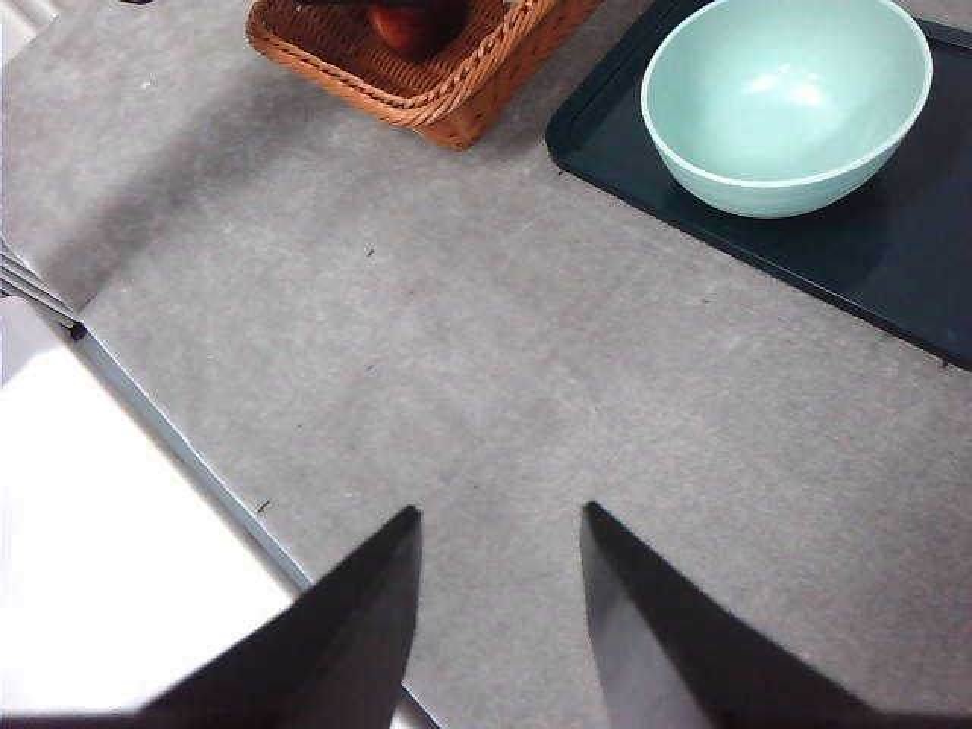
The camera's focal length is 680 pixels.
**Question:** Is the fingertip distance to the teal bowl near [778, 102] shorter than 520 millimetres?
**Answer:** Yes

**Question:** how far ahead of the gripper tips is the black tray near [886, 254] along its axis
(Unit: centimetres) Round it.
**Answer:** 21 centimetres

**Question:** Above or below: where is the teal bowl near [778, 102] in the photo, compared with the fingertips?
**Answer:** Above

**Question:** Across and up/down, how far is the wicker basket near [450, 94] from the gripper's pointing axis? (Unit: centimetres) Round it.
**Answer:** 3 centimetres left / 7 centimetres up

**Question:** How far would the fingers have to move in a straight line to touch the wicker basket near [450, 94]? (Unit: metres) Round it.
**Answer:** 0.29 metres

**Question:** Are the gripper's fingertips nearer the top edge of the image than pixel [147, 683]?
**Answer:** Yes

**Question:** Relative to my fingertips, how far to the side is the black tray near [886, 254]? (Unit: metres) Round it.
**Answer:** 0.18 metres right

